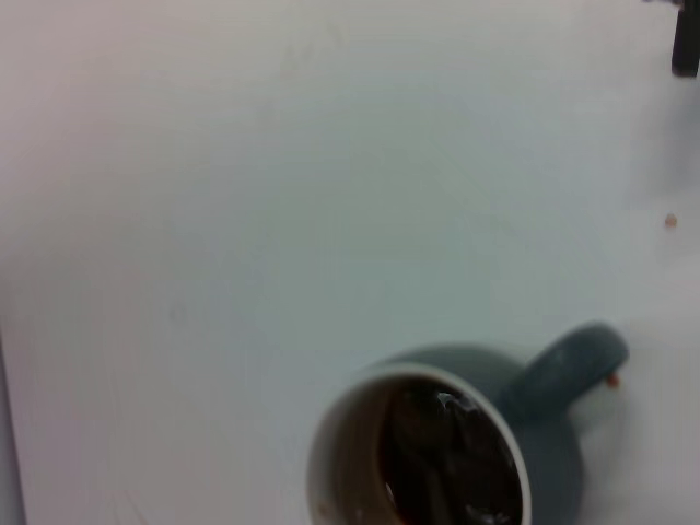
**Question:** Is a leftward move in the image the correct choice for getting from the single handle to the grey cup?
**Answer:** yes

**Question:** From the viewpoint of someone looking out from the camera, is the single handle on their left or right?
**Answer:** right

